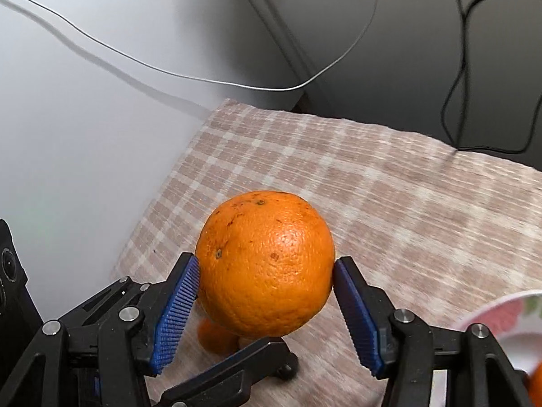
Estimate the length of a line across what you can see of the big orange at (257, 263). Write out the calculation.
Real size ≈ 5.8 cm
Edge pixels: (200, 267), (334, 259)
Size in pixels = √((334 - 200)² + (267 - 259)²) = 134 px
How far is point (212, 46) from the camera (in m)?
0.363
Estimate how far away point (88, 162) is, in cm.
29.8
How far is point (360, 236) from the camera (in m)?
0.206
